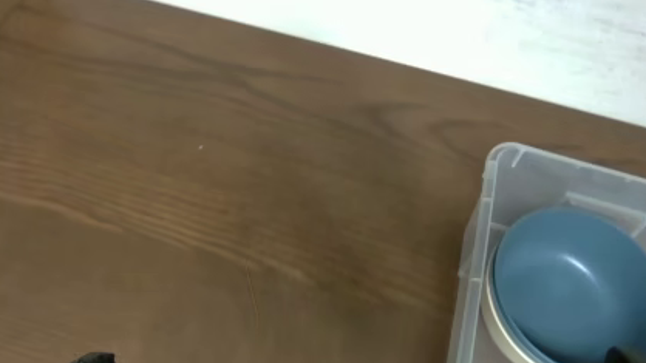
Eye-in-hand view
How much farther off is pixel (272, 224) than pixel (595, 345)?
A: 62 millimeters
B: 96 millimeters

B

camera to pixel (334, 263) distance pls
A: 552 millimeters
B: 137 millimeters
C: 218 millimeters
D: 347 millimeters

A

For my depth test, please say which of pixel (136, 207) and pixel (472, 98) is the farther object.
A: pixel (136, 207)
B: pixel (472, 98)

B

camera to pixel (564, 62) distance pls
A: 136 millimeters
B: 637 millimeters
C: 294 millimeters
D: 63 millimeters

B

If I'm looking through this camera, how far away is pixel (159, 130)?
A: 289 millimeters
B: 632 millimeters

B

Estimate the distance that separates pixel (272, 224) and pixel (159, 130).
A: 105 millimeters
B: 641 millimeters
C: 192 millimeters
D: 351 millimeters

C

